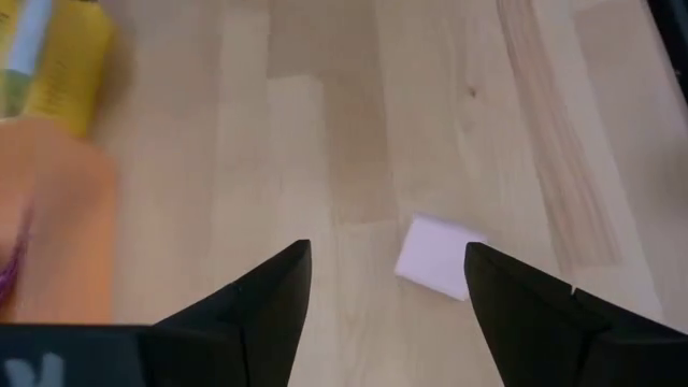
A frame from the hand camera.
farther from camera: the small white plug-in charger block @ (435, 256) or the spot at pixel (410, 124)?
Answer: Farther: the spot at pixel (410, 124)
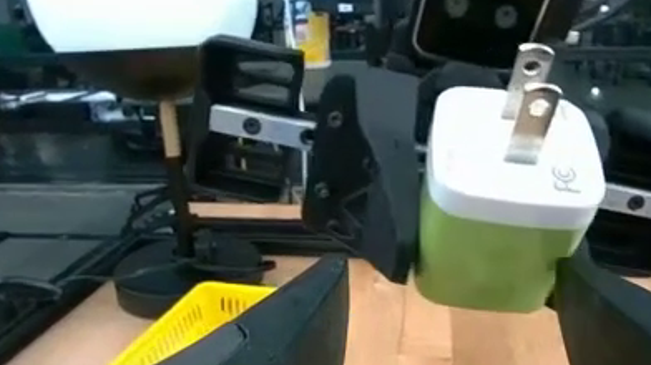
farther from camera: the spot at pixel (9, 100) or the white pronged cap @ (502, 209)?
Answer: Farther: the spot at pixel (9, 100)
